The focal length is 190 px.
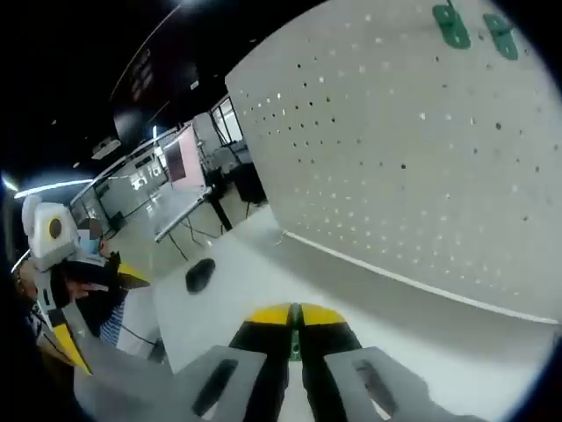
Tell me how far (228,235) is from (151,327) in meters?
0.380

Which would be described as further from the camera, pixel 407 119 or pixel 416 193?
pixel 416 193

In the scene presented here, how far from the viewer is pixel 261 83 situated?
0.746 ft

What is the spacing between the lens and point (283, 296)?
0.295 metres

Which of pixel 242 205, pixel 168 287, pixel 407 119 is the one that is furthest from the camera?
pixel 242 205

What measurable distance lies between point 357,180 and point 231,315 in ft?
0.974

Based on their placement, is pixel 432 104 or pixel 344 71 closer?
pixel 432 104

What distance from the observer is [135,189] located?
4.308m

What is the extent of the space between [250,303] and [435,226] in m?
0.305

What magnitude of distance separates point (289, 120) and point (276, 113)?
0.028m

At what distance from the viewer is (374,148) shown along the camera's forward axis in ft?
0.578

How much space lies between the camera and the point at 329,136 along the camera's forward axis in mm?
210

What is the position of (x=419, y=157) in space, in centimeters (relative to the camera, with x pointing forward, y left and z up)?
(14.4, -12.3, 5.6)

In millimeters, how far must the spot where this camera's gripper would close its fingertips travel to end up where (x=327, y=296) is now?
164

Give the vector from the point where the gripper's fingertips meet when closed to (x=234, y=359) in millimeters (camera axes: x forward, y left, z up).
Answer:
(-81, 31, 6)

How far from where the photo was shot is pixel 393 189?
0.609 feet

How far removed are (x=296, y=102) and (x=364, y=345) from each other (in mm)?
328

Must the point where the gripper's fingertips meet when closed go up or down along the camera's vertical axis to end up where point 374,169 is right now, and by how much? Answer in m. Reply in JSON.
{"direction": "up", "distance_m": 0.107}

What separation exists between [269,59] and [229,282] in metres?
0.407

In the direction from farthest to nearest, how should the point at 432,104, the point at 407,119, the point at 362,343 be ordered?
the point at 362,343 > the point at 407,119 > the point at 432,104

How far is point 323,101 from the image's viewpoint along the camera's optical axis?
18.4cm

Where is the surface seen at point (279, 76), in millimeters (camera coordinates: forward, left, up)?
(198, 18, 188)

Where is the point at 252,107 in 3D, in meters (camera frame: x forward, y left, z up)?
(0.275, 0.069, 0.184)

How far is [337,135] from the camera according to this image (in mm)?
201

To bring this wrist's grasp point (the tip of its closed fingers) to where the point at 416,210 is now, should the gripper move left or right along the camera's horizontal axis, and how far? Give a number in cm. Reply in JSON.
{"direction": "right", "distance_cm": 12.7}

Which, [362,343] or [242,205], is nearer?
[362,343]

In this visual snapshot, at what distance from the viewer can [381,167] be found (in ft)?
0.600
